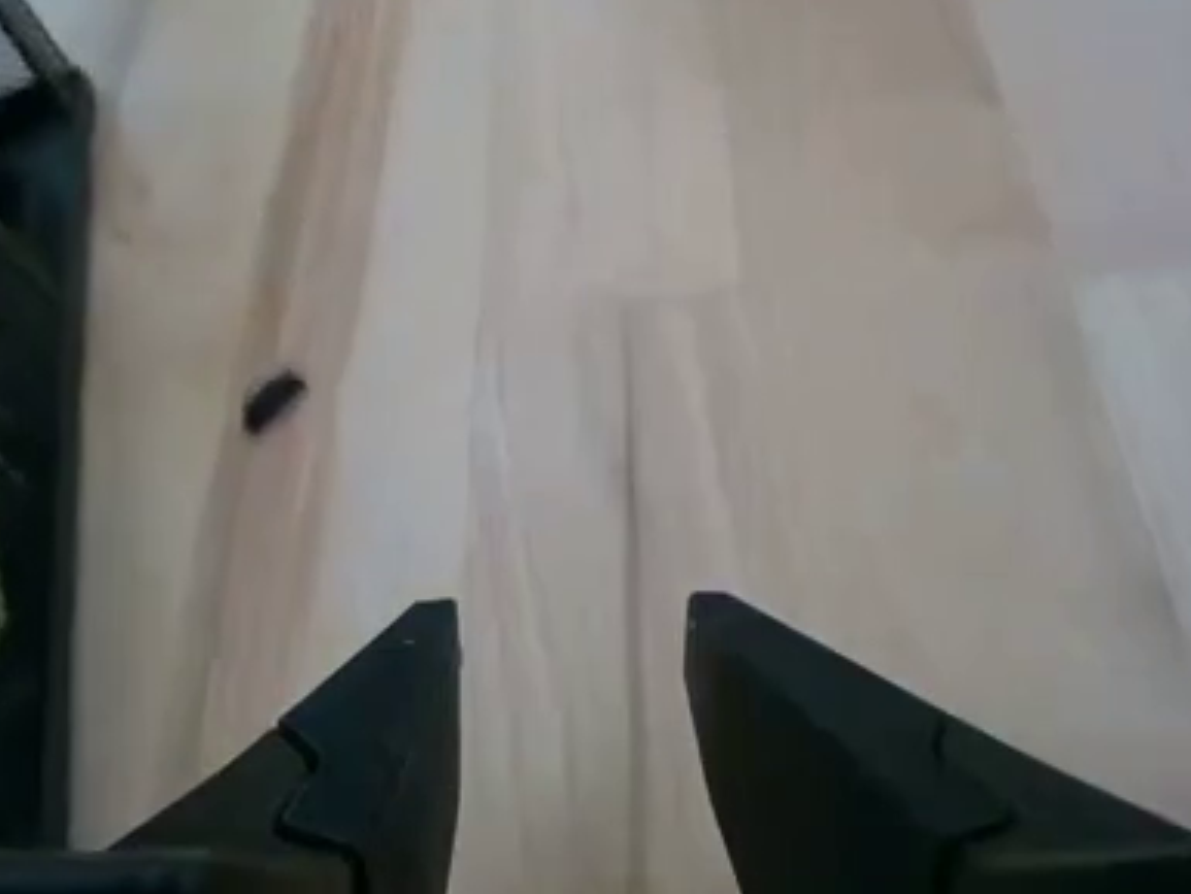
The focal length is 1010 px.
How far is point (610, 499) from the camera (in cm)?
15.3
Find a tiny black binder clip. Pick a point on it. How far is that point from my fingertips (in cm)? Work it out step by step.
Where the fingertips would meet: at (566, 629), depth ≈ 11.0 cm
Tiny black binder clip: at (273, 400), depth ≈ 18.1 cm
Ahead = object depth − fingertip depth = 18.1 − 11.0 = 7.1 cm
Right of the fingertips ≈ -4.6 cm
Down from the fingertips ≈ -2.9 cm
Distance = √(ahead² + right² + down²) = √(7.1² + (-4.6)² + (-2.9)²) = 8.9 cm
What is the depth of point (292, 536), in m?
0.165
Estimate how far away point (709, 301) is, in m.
0.167
